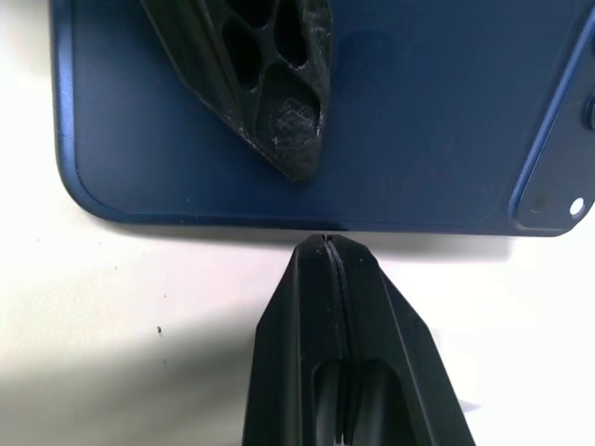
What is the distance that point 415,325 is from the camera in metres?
0.067

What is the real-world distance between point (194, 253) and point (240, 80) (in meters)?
0.054

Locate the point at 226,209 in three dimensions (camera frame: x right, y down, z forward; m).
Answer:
(-0.016, -0.003, 0.090)

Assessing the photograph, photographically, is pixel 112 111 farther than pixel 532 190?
No

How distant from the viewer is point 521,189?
0.384 ft

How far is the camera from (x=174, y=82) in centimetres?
8.0

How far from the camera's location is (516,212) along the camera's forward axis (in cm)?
12.0

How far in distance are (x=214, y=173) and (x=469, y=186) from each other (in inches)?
2.95

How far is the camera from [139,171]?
86 mm

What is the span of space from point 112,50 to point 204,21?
25 mm

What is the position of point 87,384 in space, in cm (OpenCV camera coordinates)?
(-5.8, 4.6, 10.2)

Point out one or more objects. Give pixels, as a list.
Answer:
- phone (429, 103)

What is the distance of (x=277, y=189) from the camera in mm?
91

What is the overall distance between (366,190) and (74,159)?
7.2cm

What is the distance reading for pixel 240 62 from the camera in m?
0.069

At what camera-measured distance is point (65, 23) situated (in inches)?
2.93

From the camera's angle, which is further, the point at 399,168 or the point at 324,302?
the point at 399,168
